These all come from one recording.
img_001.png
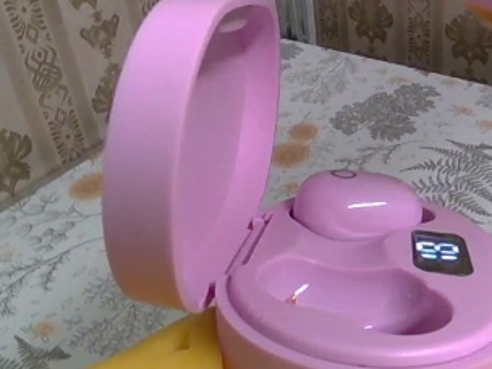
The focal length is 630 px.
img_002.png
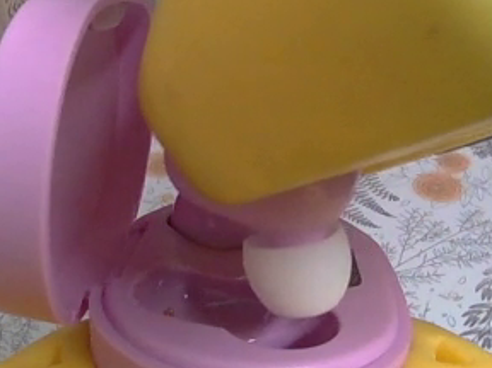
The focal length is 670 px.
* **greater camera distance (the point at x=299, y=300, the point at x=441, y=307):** the point at x=441, y=307
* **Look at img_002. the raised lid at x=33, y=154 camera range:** 6.1 cm
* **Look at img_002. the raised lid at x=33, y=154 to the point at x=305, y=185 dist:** 2.5 cm
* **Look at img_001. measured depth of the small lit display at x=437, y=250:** 9.0 cm
